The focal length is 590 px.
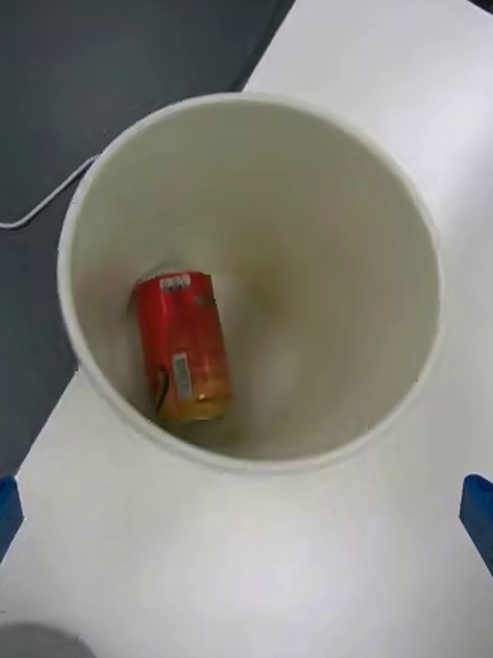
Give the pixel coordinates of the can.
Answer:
(180, 347)

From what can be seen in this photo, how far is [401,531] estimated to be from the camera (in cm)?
52.9

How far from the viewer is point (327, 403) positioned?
0.428 meters

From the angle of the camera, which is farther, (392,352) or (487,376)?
(487,376)

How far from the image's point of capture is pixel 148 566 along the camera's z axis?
478 mm

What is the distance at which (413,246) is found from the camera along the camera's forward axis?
356mm

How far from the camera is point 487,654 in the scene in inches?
20.38

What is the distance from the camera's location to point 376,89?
0.656 meters

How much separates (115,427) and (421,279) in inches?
11.25

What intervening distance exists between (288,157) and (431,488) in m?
0.332

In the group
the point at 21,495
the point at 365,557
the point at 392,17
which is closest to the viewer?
the point at 21,495

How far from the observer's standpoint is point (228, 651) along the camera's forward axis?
47.3 cm

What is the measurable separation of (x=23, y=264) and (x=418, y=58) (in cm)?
101.0

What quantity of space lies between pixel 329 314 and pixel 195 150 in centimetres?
16.3

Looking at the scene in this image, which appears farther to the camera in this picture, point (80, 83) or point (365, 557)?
point (80, 83)

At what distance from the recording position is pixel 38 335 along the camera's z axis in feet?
4.394

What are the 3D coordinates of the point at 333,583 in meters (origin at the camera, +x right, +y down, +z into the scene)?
(0.075, 0.217, 0.505)

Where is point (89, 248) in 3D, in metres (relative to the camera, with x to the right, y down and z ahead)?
(-0.089, -0.046, 0.335)
